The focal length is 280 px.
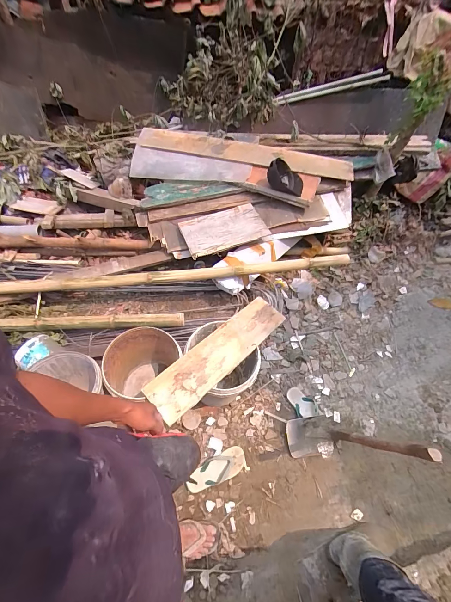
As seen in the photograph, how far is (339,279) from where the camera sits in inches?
72.43

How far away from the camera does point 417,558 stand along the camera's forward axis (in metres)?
1.022

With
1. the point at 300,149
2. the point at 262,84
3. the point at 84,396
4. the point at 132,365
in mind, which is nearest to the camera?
the point at 84,396

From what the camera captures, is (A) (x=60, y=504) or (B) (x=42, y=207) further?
(B) (x=42, y=207)

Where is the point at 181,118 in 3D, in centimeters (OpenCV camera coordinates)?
(-31.1, -129.0, 201.0)

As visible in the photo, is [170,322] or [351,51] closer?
[170,322]

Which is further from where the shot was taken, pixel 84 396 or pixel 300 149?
pixel 300 149

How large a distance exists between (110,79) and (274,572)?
9.699 feet

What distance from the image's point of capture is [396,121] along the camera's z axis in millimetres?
1704

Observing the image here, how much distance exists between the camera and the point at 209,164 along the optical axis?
73.08 inches

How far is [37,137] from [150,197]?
120.1cm

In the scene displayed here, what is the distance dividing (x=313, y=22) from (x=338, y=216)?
104.9cm

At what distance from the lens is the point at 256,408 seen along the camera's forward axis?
4.531 ft

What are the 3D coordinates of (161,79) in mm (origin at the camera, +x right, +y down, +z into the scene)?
(-438, -1503, 1936)

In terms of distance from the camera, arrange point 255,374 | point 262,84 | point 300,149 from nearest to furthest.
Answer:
point 255,374 < point 262,84 < point 300,149

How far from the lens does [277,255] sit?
5.739 ft

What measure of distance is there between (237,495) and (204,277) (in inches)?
39.80

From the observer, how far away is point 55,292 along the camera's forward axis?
166.4 cm

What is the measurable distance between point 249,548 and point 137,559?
106.8 cm

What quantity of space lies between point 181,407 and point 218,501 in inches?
19.20

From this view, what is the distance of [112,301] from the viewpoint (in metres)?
1.664

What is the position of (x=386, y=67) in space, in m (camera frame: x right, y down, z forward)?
(0.986, -1.435, 1.750)

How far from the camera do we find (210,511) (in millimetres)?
1149
